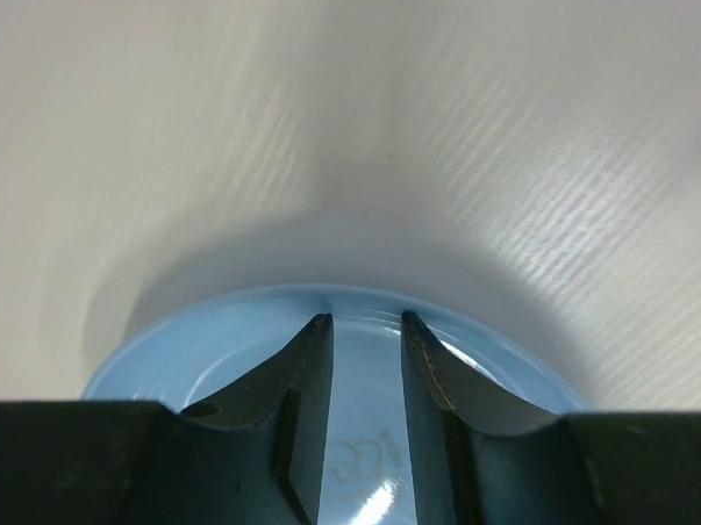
please estimate depth for the spot at <384, 437>
Use inches. Answer in a sentence.
=> From the lens, the spot at <384, 437> is about 7.0 inches away.
Please report how much more distance separates the camera from the spot at <664, 354> than from the spot at <645, 52>. Use inches. Answer in a sentence.
=> Depth-wise, the spot at <664, 354> exceeds the spot at <645, 52> by 1.5 inches.
Measured from the camera, is the spot at <236, 394> farther than the spot at <100, 283>? Answer yes or no.
=> no
So which is further, the spot at <329, 275> or the spot at <363, 13>? Answer in a sentence.
=> Of the spot at <329, 275> and the spot at <363, 13>, the one with the larger depth is the spot at <329, 275>.
Judging from the image, how far is the spot at <664, 354> from the spot at <363, 13>? Use inches. Answer in a sentence.
=> From the spot at <664, 354> to the spot at <363, 13> it is 5.5 inches.
